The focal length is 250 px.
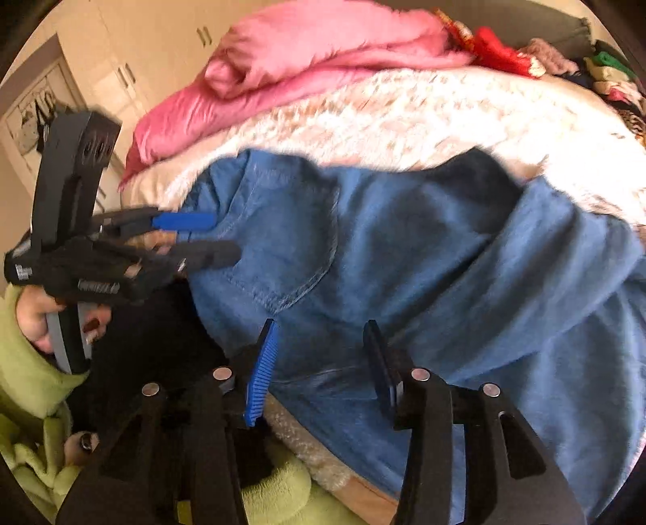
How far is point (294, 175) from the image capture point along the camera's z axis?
0.681 feet

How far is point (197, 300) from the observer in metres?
0.173

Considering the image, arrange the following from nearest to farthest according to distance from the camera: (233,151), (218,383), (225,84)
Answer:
(218,383) → (233,151) → (225,84)

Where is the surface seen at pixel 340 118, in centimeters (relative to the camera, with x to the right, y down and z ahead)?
(3.1, -22.7, 33.5)

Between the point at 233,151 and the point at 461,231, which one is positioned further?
the point at 233,151

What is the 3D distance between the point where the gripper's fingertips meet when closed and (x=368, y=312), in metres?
0.033

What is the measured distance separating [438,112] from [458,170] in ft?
0.693

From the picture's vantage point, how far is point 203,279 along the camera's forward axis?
0.182 metres

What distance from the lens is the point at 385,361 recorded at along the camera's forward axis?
0.282 feet

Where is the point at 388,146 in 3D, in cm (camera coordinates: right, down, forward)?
(7.6, -13.3, 24.9)

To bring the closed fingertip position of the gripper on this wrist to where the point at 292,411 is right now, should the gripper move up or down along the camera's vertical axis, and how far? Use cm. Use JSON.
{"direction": "down", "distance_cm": 5.1}

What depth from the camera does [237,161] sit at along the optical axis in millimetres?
213

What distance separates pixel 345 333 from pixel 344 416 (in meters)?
0.050

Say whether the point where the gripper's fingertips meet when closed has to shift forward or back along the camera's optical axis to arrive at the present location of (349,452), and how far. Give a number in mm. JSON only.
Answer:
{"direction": "back", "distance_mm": 22}

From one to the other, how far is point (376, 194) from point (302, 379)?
13.5cm

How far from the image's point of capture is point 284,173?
0.212m

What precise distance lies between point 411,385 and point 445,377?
0.049m

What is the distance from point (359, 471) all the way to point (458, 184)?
0.197 metres

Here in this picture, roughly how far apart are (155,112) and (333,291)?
2.306 feet

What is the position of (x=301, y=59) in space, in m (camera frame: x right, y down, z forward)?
(-0.043, -0.451, 0.402)

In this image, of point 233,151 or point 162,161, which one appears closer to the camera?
point 233,151

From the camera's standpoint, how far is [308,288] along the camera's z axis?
0.555ft

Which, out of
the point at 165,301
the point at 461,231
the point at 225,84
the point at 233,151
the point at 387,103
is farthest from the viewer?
the point at 225,84

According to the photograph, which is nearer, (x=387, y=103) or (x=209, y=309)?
(x=209, y=309)

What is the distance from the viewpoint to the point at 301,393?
13.1 cm

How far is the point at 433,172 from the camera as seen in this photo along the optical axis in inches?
6.79

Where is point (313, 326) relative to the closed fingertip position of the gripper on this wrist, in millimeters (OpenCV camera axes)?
(-6, 2, 26)
